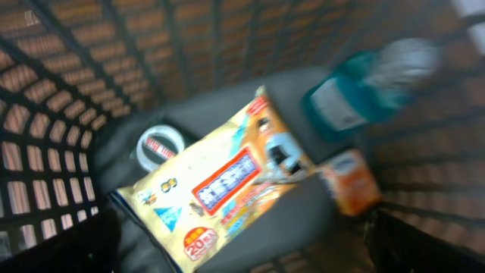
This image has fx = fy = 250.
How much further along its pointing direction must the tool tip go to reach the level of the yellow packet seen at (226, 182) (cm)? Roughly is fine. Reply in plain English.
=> The forward distance from the fingertips along the tool axis to the yellow packet seen at (226, 182) is 17 cm.
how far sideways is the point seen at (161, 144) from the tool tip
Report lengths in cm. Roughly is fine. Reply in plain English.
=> Lining my fingers up with the point seen at (161, 144) takes a sideways move of 10 cm left.
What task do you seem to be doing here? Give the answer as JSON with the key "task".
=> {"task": "reaching into a basket, apparently to pick up or place an item"}
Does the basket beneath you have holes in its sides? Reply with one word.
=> Yes
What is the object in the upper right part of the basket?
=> It is a small teal bottle with a pale cap.
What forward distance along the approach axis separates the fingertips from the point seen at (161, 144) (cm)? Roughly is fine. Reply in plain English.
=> The remaining forward travel before the fingers are even with the point seen at (161, 144) is 19 cm.
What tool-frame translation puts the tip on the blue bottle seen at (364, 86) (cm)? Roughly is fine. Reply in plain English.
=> To bring the fingertips to the blue bottle seen at (364, 86), the gripper must move 11 cm right, 1 cm up and 16 cm forward.
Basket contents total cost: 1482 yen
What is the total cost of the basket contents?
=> The total cost of the basket contents is 1482 yen.
